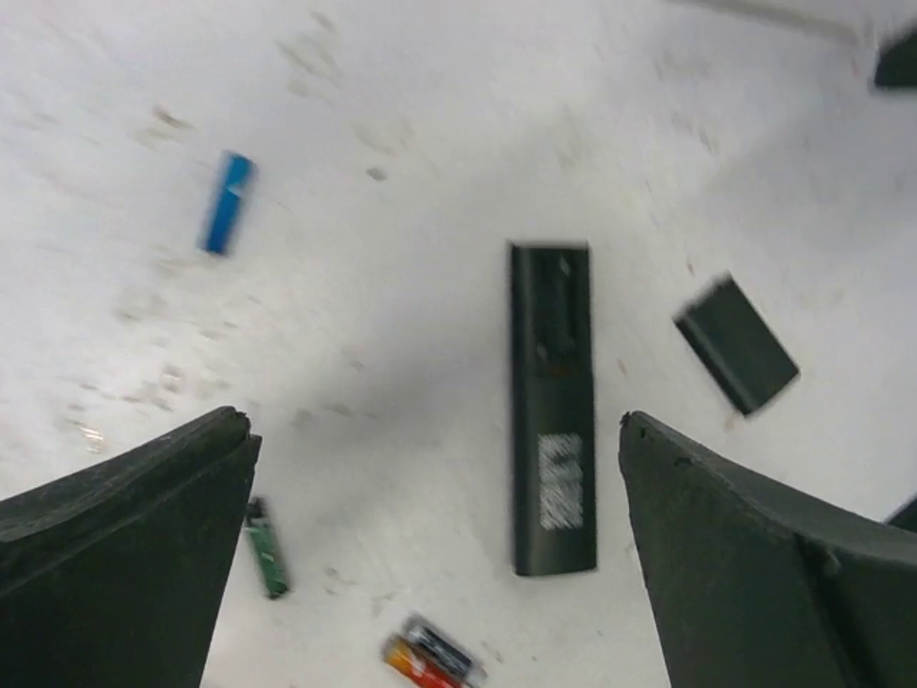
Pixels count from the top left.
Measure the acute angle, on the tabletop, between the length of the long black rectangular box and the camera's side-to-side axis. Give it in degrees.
Around 90°
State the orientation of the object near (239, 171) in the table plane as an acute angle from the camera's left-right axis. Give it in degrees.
Around 76°
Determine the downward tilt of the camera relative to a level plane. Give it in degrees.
Around 78°
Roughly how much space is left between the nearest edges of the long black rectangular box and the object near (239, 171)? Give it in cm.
Around 12 centimetres
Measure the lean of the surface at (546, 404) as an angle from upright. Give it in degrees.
Around 88°
